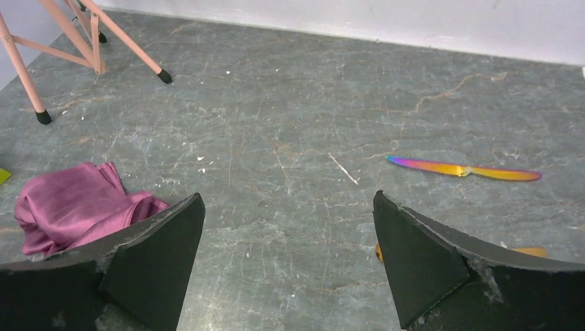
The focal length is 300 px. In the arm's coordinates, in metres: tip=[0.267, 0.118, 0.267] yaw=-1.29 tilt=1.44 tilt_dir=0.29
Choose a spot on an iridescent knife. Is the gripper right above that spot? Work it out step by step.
Iridescent knife: pixel (452, 169)
Going straight down, the gripper lands at: (307, 289)
Gap right in the image: about 0.220 m
Gap up in the image: about 0.163 m
Image right, in the arm's axes = (cos(yaw), sin(yaw)) = (cos(-1.29), sin(-1.29)) = (0.277, -0.961)
Image up, in the arm's axes = (-sin(yaw), cos(yaw)) = (0.961, 0.277)
Move = gap right * image right + gap up * image up = 0.220 * (0.277, -0.961) + 0.163 * (0.961, 0.277) = (0.218, -0.166) m
New position = tip + move = (0.267, 0.118) + (0.218, -0.166) = (0.485, -0.048) m
Distance to move = sqrt(0.218^2 + (-0.166)^2) = 0.274 m
Lined up (within 0.02 m)? 0.274 >= 0.02, so no
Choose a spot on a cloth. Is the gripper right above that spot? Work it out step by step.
Cloth: pixel (76, 207)
Going straight down, the gripper lands at: (307, 289)
Gap right in the image: about -0.312 m
Gap up in the image: about 0.101 m
Image right, in the arm's axes = (cos(yaw), sin(yaw)) = (cos(-1.29), sin(-1.29)) = (0.277, -0.961)
Image up, in the arm's axes = (-sin(yaw), cos(yaw)) = (0.961, 0.277)
Move = gap right * image right + gap up * image up = -0.312 * (0.277, -0.961) + 0.101 * (0.961, 0.277) = (0.011, 0.328) m
New position = tip + move = (0.267, 0.118) + (0.011, 0.328) = (0.278, 0.446) m
Distance to move = sqrt(0.011^2 + 0.328^2) = 0.328 m
Lined up (within 0.02 m)? 0.328 >= 0.02, so no
